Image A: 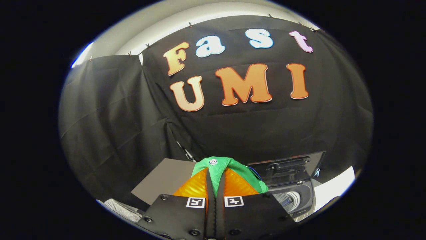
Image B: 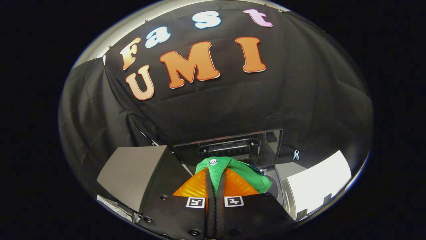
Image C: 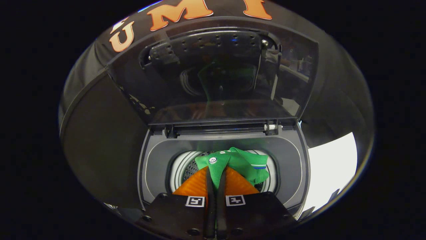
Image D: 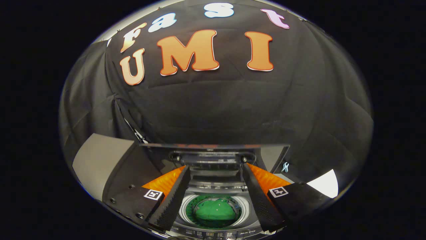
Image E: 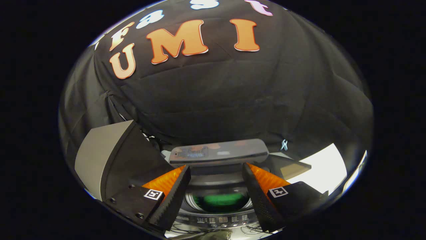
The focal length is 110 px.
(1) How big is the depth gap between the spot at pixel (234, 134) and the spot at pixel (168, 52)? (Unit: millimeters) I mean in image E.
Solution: Roughly 513 mm farther from the camera.
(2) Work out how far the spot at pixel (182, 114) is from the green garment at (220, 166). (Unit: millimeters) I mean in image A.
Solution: About 1006 mm.
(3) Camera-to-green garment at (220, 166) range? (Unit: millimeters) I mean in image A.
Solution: It's about 124 mm away.
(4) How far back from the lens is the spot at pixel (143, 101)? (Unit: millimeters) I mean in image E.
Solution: Its depth is about 786 mm.
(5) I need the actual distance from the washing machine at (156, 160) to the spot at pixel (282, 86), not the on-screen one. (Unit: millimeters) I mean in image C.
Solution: Estimated: 333 mm.
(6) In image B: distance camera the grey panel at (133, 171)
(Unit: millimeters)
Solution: 261 mm from the camera.
